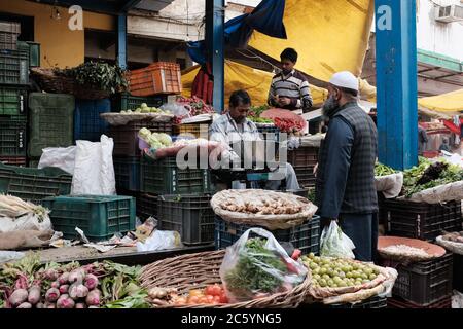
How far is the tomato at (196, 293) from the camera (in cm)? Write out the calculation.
Endpoints: (188, 294), (204, 294)
True size ≈ 10.8 cm
Apparent size = 204 − 188 = 16 px
Focal length ≈ 440 px
Distance from the camera = focal length × true size ÷ apparent size = 440 × 10.8 ÷ 16 = 297.0 cm
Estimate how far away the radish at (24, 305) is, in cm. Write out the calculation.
Endpoints: (17, 306), (32, 306)
True size ≈ 8.8 cm
Apparent size = 32 − 17 = 15 px
Distance from the camera = focal length × true size ÷ apparent size = 440 × 8.8 ÷ 15 = 258.1 cm
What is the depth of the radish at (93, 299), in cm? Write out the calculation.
Endpoints: (94, 288), (94, 307)
True size ≈ 11.5 cm
Apparent size = 307 − 288 = 19 px
Distance from the camera = focal length × true size ÷ apparent size = 440 × 11.5 ÷ 19 = 266.3 cm
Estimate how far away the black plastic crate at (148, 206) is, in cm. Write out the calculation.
Endpoints: (143, 192), (143, 220)
True size ≈ 36.4 cm
Apparent size = 220 − 192 = 28 px
Distance from the camera = focal length × true size ÷ apparent size = 440 × 36.4 ÷ 28 = 572.0 cm
